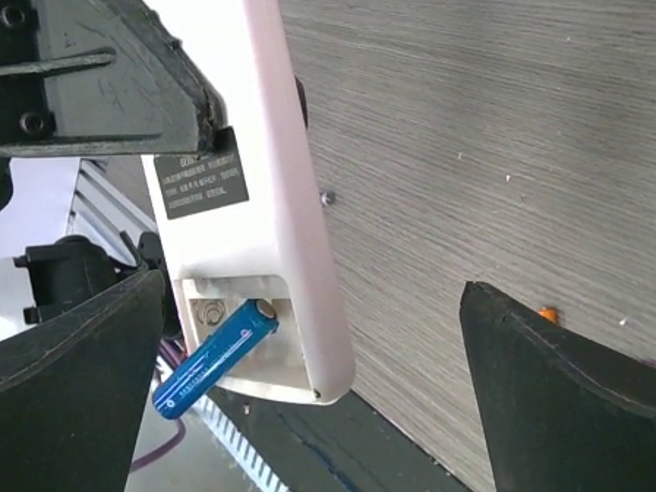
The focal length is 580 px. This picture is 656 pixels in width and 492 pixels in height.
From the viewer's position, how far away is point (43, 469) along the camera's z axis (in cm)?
8.8

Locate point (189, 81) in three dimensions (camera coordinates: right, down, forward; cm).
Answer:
(-3.1, -3.7, 12.5)

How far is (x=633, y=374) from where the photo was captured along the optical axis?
0.285 feet

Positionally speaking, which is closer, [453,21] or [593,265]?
[593,265]

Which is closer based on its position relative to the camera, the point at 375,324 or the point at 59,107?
the point at 59,107

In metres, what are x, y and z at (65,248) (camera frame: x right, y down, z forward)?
(-0.208, 0.002, 0.450)

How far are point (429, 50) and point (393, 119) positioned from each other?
0.160 feet

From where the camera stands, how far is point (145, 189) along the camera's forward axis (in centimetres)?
61.6

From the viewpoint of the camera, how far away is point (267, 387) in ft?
0.475

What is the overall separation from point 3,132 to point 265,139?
0.089 metres

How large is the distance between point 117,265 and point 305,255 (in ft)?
1.351

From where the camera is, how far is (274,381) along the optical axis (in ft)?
0.465

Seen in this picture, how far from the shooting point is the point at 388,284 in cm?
37.7

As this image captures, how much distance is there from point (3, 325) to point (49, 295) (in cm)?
3.7

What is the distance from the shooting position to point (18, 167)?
2.303 feet

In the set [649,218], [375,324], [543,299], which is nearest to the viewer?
[649,218]

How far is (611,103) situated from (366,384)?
22.7 cm

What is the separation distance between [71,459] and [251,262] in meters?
0.055

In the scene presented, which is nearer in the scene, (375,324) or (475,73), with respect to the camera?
(475,73)

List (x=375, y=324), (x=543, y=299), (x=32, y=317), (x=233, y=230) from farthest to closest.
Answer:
1. (x=32, y=317)
2. (x=375, y=324)
3. (x=543, y=299)
4. (x=233, y=230)

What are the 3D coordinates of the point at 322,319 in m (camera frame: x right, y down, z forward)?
(-0.001, 0.016, 0.128)

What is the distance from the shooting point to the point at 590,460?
0.081 m

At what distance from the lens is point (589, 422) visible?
8.1 centimetres
